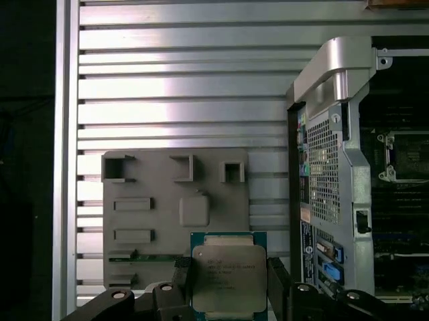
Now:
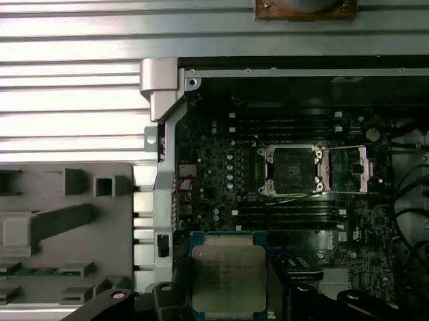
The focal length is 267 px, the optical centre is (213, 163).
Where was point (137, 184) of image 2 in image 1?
[252, 171]
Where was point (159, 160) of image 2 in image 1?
[344, 139]
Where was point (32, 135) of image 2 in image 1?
[143, 122]
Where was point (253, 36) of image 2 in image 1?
[364, 25]
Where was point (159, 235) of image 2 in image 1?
[358, 211]
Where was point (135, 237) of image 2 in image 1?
[251, 223]
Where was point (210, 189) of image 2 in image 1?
hidden
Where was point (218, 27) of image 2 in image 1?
[329, 16]
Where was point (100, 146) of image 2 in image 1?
[213, 132]
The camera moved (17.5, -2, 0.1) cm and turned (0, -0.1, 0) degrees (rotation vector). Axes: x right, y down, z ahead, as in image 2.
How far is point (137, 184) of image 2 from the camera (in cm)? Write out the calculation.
Same point in image 1: (252, 171)
Lens distortion: small
Corrected for the turn = (252, 171) rotated by (0, 0.1, 0) degrees = (252, 171)
Disparity in x = 252 - 137 = 115 px
Pixels from centre = 252 - 213 = 39 px
Depth = (focal length · move right - pixels from centre · move ahead) / disparity = (267 · 17.5 - 39 · 0.1) / 115 = (4672.5 - 3.9) / 115 = 4668.6 / 115 = 40.6 cm
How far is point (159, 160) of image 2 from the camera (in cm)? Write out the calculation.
Same point in image 1: (344, 139)
Lens distortion: small
Corrected for the turn = (344, 139) rotated by (0, 0.1, 0) degrees = (345, 139)
Disparity in x = 345 - 159 = 186 px
Pixels from centre = 345 - 213 = 132 px
Depth = (focal length · move right - pixels from centre · move ahead) / disparity = (267 · 17.5 - 132 · 0.1) / 186 = (4672.5 - 13.2) / 186 = 4659.3 / 186 = 25.1 cm
